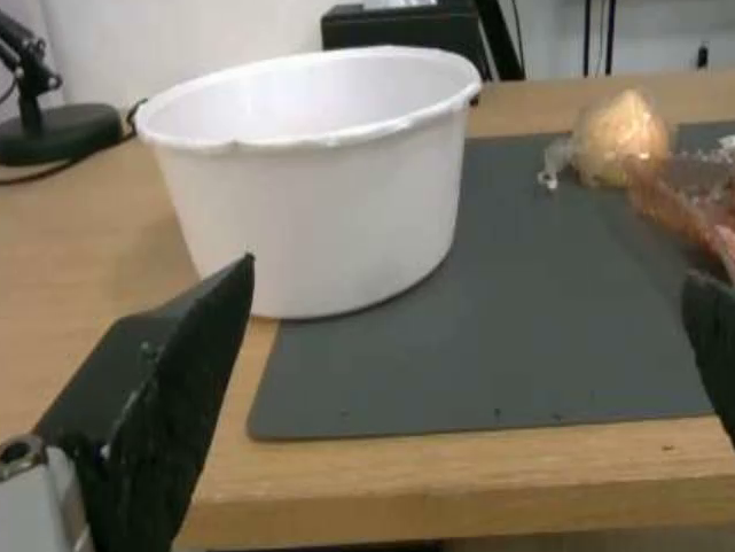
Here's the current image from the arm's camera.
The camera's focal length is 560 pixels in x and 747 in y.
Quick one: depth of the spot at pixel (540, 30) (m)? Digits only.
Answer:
2.90
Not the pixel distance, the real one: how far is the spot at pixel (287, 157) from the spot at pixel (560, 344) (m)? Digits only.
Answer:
0.17
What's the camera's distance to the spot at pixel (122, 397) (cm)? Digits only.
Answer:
8
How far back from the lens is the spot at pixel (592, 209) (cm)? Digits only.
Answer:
43
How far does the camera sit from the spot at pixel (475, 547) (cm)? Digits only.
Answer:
122
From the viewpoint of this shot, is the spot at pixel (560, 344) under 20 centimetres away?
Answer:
no
